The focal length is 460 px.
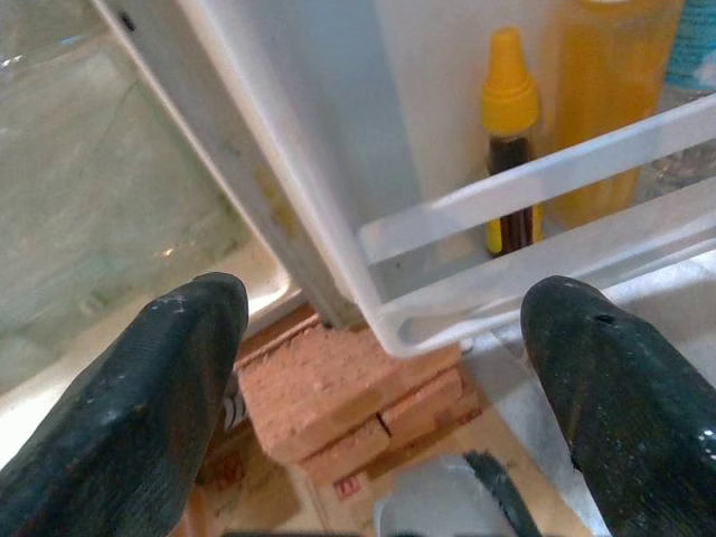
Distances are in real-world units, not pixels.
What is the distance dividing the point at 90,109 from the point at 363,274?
10.90 inches

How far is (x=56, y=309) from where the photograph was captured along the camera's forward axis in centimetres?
42.0

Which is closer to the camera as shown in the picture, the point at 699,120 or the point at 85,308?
the point at 699,120

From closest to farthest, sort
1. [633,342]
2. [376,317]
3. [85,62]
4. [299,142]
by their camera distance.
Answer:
[633,342] < [299,142] < [376,317] < [85,62]

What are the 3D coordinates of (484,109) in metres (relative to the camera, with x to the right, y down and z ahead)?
(0.064, -0.082, 0.237)

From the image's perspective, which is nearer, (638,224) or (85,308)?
(638,224)

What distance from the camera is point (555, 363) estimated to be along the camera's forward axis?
87 mm

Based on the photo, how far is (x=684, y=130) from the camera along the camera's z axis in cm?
22.0

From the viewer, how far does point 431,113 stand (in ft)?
0.806

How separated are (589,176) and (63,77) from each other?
1.178ft

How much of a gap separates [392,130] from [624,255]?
0.487 feet

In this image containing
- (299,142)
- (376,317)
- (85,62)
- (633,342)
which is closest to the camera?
(633,342)

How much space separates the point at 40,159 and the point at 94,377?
0.369 metres

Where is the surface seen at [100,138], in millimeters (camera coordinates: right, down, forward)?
(-208, -102, 362)

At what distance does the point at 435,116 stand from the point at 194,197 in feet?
0.877

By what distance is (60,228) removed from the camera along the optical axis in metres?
0.385

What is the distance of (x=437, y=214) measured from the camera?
210 millimetres

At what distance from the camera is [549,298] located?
0.093 metres

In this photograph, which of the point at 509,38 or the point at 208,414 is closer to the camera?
the point at 208,414

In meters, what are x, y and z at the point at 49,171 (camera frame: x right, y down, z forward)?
(-0.245, -0.074, 0.358)

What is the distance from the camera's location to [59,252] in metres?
0.395

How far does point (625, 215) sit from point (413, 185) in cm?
12.0

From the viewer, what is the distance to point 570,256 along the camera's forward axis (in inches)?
10.12
